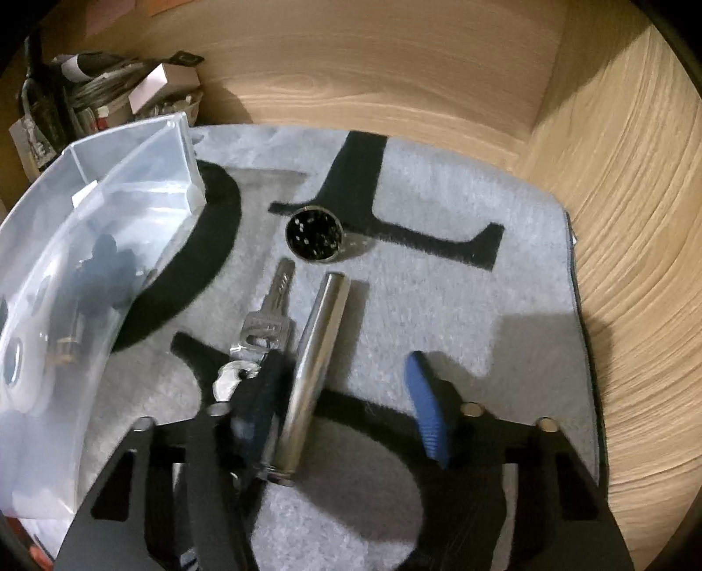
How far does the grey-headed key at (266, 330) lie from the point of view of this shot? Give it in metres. 0.127 m
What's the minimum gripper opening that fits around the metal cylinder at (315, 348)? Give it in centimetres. 1.3 cm
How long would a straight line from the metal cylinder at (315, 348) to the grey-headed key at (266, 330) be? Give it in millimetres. 29 mm
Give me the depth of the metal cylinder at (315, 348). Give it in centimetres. 11.4 cm
